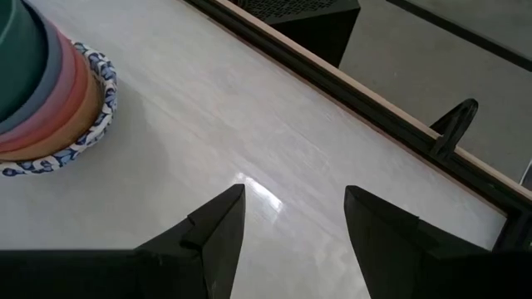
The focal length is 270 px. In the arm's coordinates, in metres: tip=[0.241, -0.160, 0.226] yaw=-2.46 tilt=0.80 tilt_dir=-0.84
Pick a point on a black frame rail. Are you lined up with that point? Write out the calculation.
Black frame rail: pixel (514, 239)
Where the gripper would land if it went straight down: (285, 250)
Error right in the picture ≈ 0.265 m
Error up in the picture ≈ 0.013 m
Picture right, in the arm's axes = (cos(yaw), sin(yaw)) = (cos(-2.46), sin(-2.46)) = (-0.777, -0.630)
Picture up, in the arm's axes = (-sin(yaw), cos(yaw)) = (0.630, -0.777)
Move = error right * picture right + error up * picture up = 0.265 * (-0.777, -0.630) + 0.013 * (0.630, -0.777) = (-0.198, -0.177) m
New position = tip + move = (0.241, -0.160) + (-0.198, -0.177) = (0.043, -0.337) m
Length of the move = sqrt((-0.198)^2 + (-0.177)^2) = 0.266 m
Lined up (within 0.02 m)? 0.266 >= 0.02, so no
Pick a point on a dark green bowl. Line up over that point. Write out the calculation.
Dark green bowl: pixel (22, 40)
Where the gripper would land if it went straight down: (285, 250)
Error right in the picture ≈ -0.219 m
Error up in the picture ≈ 0.148 m
Picture right, in the arm's axes = (cos(yaw), sin(yaw)) = (cos(-2.46), sin(-2.46)) = (-0.777, -0.630)
Picture up, in the arm's axes = (-sin(yaw), cos(yaw)) = (0.630, -0.777)
Move = error right * picture right + error up * picture up = -0.219 * (-0.777, -0.630) + 0.148 * (0.630, -0.777) = (0.263, 0.023) m
New position = tip + move = (0.241, -0.160) + (0.263, 0.023) = (0.504, -0.137) m
Length of the move = sqrt(0.263^2 + 0.023^2) = 0.264 m
Lined up before moving (within 0.02 m)? 0.264 >= 0.02, so no
